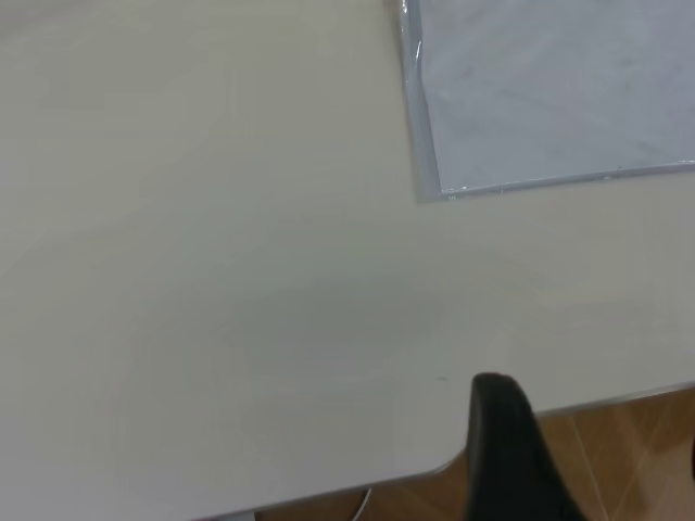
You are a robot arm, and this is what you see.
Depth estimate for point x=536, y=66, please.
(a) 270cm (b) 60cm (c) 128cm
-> (b)
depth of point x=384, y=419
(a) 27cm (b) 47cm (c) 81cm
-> (b)
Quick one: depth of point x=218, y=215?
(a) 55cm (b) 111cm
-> (a)
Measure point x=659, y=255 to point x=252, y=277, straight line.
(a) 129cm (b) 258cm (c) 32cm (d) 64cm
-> (c)
